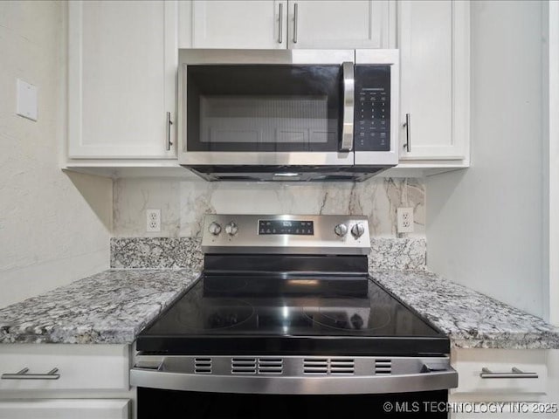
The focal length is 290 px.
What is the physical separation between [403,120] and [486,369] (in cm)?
82

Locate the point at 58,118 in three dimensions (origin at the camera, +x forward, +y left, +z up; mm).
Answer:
(1104, 841, 347)

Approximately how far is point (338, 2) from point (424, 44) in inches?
13.9

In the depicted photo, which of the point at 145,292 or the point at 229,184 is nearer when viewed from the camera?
the point at 145,292

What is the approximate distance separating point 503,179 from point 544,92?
0.27 m

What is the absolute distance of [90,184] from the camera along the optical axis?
1279 mm

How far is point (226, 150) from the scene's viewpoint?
1006 mm

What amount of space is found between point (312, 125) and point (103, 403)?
1013 millimetres

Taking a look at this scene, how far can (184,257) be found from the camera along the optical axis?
1.41m

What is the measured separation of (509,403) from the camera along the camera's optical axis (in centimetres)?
77

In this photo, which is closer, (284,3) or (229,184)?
(284,3)

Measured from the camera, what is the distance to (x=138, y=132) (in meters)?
1.10

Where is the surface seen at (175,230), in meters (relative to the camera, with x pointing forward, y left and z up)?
(1.42, 0.51, -0.10)

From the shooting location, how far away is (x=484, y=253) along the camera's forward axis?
1041 mm

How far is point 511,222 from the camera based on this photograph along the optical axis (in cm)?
92

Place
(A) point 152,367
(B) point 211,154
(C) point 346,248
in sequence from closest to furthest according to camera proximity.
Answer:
(A) point 152,367 < (B) point 211,154 < (C) point 346,248

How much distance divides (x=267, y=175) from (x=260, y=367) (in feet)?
2.55

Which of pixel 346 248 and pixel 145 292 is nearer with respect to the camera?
pixel 145 292

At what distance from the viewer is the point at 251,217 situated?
135cm

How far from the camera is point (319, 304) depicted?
101cm

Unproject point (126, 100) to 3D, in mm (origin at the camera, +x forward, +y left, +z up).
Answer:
(1092, 575, 408)

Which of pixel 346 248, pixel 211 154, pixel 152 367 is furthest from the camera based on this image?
pixel 346 248

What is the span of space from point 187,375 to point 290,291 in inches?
20.8
